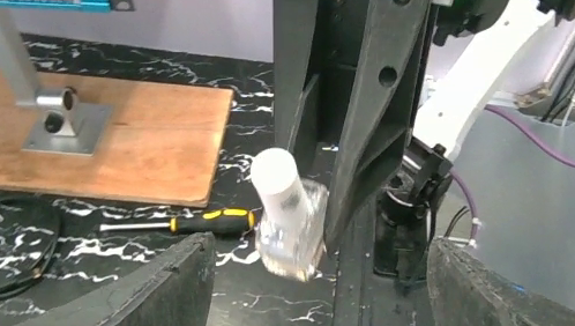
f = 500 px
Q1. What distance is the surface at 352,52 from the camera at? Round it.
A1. 24 centimetres

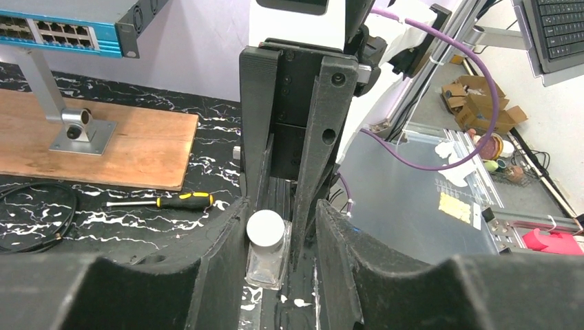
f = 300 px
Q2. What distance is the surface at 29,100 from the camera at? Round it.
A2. 66 centimetres

